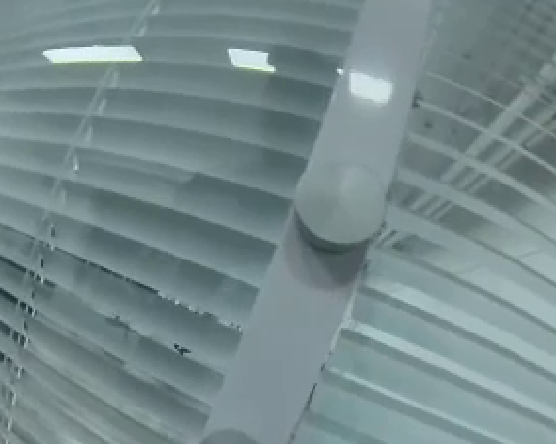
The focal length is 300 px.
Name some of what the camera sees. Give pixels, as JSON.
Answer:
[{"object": "grey frame post", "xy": [369, 40]}]

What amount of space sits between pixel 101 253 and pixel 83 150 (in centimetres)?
7.5

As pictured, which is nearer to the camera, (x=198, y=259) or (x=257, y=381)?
(x=257, y=381)

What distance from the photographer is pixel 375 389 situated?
0.118 m

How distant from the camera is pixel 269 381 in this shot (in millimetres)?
105

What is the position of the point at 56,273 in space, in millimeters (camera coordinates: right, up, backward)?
(-140, -25, -158)

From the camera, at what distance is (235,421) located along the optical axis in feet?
0.315

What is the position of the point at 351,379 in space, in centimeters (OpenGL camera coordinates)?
(3.5, -6.8, -12.0)

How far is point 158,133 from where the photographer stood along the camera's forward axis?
0.573ft

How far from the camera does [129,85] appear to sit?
18.9 cm

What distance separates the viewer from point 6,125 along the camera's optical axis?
0.202 meters

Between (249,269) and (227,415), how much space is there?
7.0cm

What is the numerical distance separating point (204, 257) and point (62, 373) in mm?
119

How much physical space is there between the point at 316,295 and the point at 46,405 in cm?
18.5

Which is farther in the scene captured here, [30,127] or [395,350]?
[30,127]

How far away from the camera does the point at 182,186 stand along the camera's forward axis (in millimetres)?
162

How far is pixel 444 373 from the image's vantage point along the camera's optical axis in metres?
0.118
